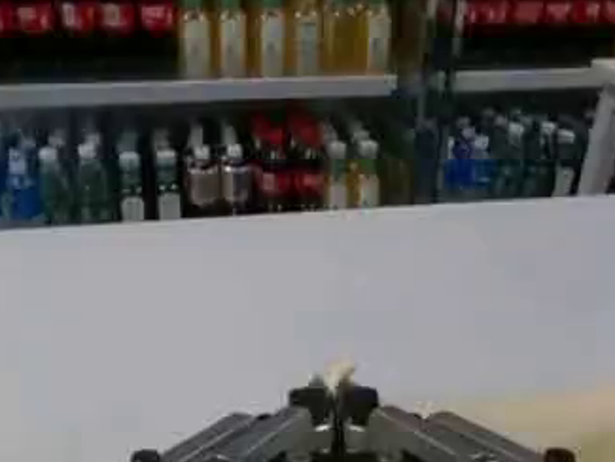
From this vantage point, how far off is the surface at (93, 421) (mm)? 317 millimetres
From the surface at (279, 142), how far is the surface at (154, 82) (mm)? 280 millimetres
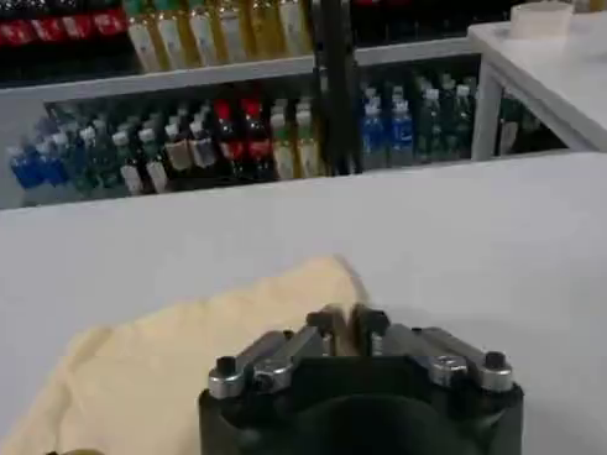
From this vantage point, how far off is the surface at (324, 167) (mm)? 1165 millimetres
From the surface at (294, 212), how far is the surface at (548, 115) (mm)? 432 millimetres
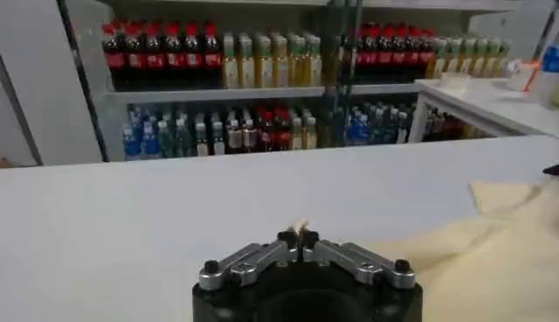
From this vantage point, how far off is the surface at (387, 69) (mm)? 1339 millimetres
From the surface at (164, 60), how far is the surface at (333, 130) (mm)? 756 millimetres
